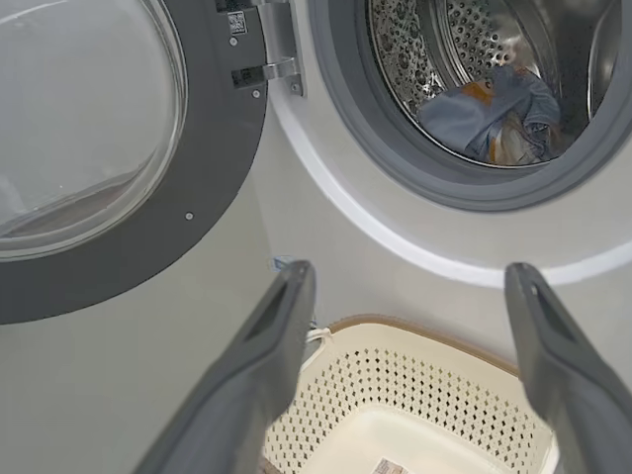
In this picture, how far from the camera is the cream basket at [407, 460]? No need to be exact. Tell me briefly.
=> Maybe 57 centimeters.
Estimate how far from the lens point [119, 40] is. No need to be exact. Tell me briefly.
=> The depth is 40 centimeters.
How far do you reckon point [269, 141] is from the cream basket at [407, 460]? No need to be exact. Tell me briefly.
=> Around 41 centimeters, point to point.
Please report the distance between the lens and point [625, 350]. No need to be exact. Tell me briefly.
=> Looks like 40 centimeters.
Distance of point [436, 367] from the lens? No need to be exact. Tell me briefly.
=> Point [436, 367] sits about 56 centimeters away.
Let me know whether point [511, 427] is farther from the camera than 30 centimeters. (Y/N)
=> Y
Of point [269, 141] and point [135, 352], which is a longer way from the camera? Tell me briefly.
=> Point [135, 352], by depth.
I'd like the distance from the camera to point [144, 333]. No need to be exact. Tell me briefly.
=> The camera is 85 centimeters from point [144, 333].
